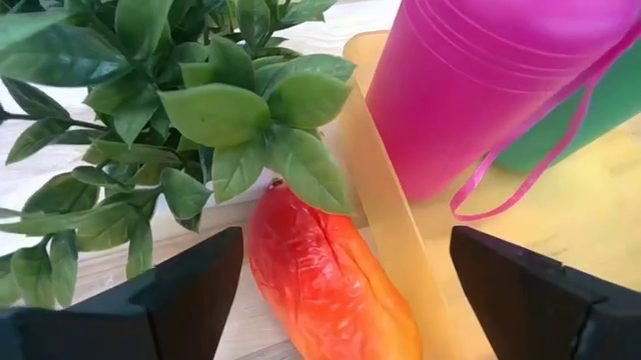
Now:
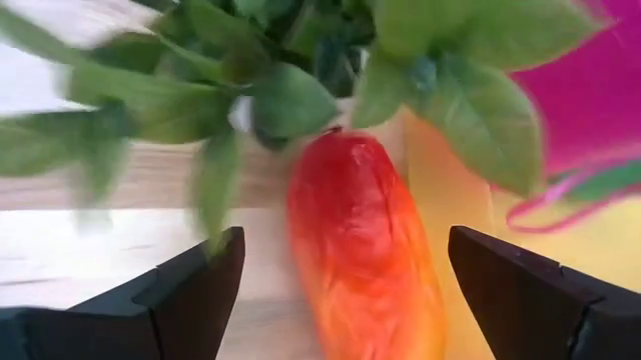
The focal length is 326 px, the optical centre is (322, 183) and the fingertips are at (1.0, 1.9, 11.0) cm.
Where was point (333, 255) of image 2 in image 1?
[291, 292]
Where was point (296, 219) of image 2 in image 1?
[256, 271]
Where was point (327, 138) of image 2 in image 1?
[270, 193]
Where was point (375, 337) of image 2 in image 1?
[346, 354]
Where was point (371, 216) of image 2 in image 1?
[314, 249]
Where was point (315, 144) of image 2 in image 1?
[262, 201]
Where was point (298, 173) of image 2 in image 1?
[251, 231]
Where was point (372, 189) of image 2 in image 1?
[311, 226]
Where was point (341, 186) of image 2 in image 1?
[285, 231]
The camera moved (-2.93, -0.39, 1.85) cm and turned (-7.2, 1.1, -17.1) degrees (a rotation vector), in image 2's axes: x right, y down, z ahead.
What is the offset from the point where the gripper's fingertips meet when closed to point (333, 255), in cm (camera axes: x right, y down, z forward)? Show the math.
Same point in image 1: (291, 292)
Lens distortion: small
Corrected for the turn = (291, 292) rotated by (7.2, -1.1, 17.1) degrees = (262, 235)
Parallax in x = 262 - 333 = -71 px
Pixels from centre = 262 - 322 = -60 px
Depth = (focal length · move right - pixels from centre · move ahead) / parallax = (326 · (-2.93) - (-60) · 1.85) / (-71) = (-955.18 - (-111)) / (-71) = -844.18 / (-71) = 11.9 cm
Right of the camera = (x - centre x) · depth / focal length = (333 - 322) · 11.9 / 326 = 0.4 cm
Down from the camera = (y - centre y) · depth / focal length = (255 - 183) · 11.9 / 326 = 2.6 cm
Offset = (right, down, depth) - fingertips = (0.4, 2.6, 11.9) - (1.0, 1.9, 11.0) = (-0.6, 0.7, 0.9) cm
Is that point where the fingertips would close? maybe
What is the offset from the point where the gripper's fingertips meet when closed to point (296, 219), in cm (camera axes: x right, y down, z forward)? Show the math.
Same point in image 1: (256, 271)
Lens distortion: small
Corrected for the turn = (256, 271) rotated by (7.2, -1.1, 17.1) degrees = (234, 206)
Parallax in x = 234 - 296 = -62 px
Pixels from centre = 234 - 322 = -88 px
Depth = (focal length · move right - pixels from centre · move ahead) / parallax = (326 · (-2.93) - (-88) · 1.85) / (-62) = (-955.18 - (-162.8)) / (-62) = -792.38 / (-62) = 12.8 cm
Right of the camera = (x - centre x) · depth / focal length = (296 - 322) · 12.8 / 326 = -1.0 cm
Down from the camera = (y - centre y) · depth / focal length = (219 - 183) · 12.8 / 326 = 1.4 cm
Offset = (right, down, depth) - fingertips = (-1.0, 1.4, 12.8) - (1.0, 1.9, 11.0) = (-2.0, -0.5, 1.8) cm
Is that point where the fingertips would close? no
